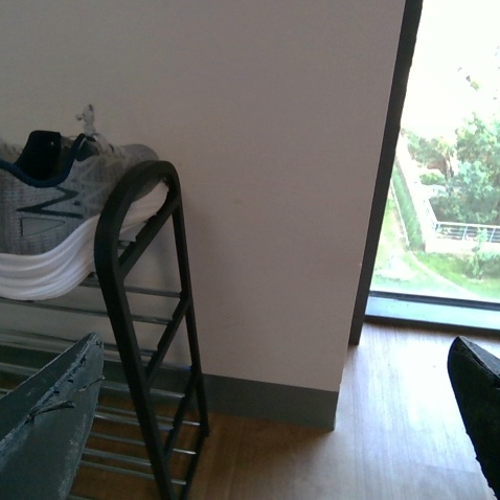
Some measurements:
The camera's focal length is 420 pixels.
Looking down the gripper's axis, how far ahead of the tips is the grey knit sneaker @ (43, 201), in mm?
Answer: Around 239 millimetres to go.
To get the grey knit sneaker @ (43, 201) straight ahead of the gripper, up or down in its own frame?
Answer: You'd move down.
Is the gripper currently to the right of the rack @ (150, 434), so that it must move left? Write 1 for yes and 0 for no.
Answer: 1
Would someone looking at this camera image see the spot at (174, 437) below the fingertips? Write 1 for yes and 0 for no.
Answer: 1.
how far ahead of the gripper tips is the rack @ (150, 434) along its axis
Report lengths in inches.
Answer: It's 9.5 inches.
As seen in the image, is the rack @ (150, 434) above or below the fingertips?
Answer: In the image, the rack @ (150, 434) is below the fingertips.
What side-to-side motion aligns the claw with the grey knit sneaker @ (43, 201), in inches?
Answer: It comes to 6.7 inches to the left.
